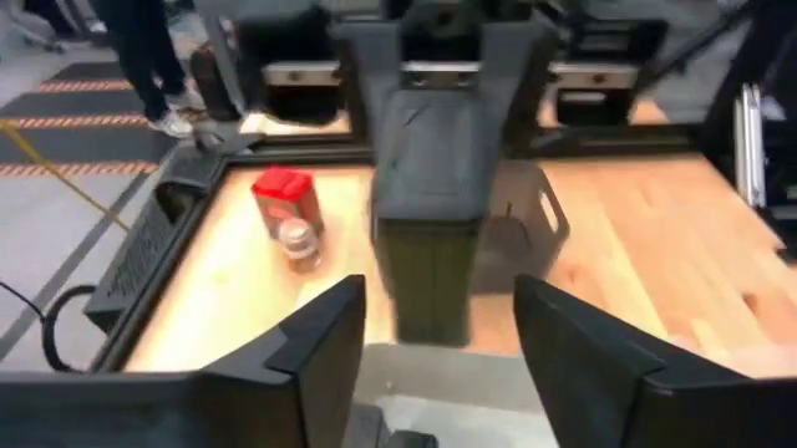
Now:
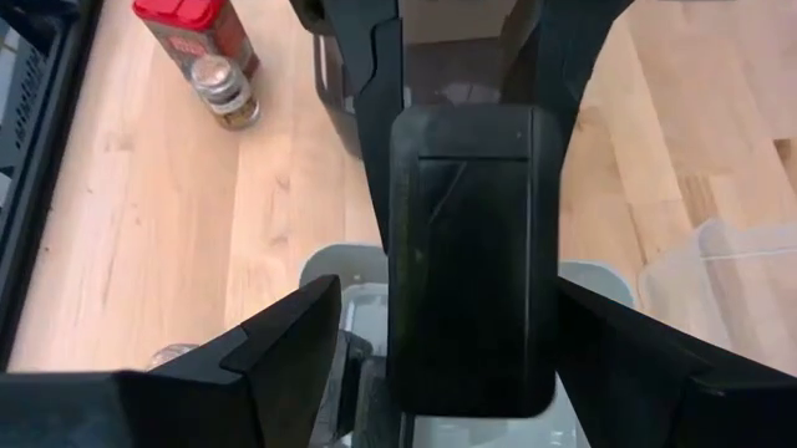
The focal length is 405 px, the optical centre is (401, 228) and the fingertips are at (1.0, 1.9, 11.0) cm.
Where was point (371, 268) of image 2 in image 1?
[398, 375]
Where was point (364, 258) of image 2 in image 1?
[394, 363]
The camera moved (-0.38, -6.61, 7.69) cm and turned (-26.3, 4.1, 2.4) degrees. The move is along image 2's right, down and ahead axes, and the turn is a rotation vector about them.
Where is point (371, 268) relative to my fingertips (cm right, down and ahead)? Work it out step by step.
Match in image 1: (398, 375)
Lens distortion: small
With the camera's turn undone = (398, 375) rotated by (26.3, -4.1, -2.4) degrees = (371, 184)
Parallax in y = 184 − 268 = -84 px
Pixels from centre = 184 − 228 = -44 px
Depth = (focal length × move down − pixels from centre × move ahead) / parallax = (405 × (-6.61) − (-44) × 7.69) / (-84) = (-2677.05 − (-338.36)) / (-84) = -2338.69 / (-84) = 27.8 cm
Right of the camera = (x − centre x) × depth / focal length = (371 − 401) × 27.8 / 405 = -2.1 cm
Down from the camera = (y − centre y) × depth / focal length = (268 − 228) × 27.8 / 405 = 2.7 cm
From the fingertips = (right, down, depth) − fingertips = (-2.1, 2.7, 27.8) − (1.0, 1.9, 11.0) = (-3.1, 0.8, 16.8) cm
Would closing now pinch that exact spot? no
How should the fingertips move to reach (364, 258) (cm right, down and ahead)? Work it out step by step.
Match in image 1: (394, 363)
Lens distortion: small
With the camera's turn undone = (394, 363) rotated by (26.3, -4.1, -2.4) degrees = (367, 173)
Parallax in y = 173 − 258 = -85 px
Pixels from centre = 173 − 228 = -55 px
Depth = (focal length × move down − pixels from centre × move ahead) / parallax = (405 × (-6.61) − (-55) × 7.69) / (-85) = (-2677.05 − (-422.95)) / (-85) = -2254.1 / (-85) = 26.5 cm
Right of the camera = (x − centre x) × depth / focal length = (364 − 401) × 26.5 / 405 = -2.4 cm
Down from the camera = (y − centre y) × depth / focal length = (258 − 228) × 26.5 / 405 = 2.0 cm
From the fingertips = (right, down, depth) − fingertips = (-2.4, 2.0, 26.5) − (1.0, 1.9, 11.0) = (-3.4, 0.1, 15.5) cm
Would closing now pinch that exact spot? no
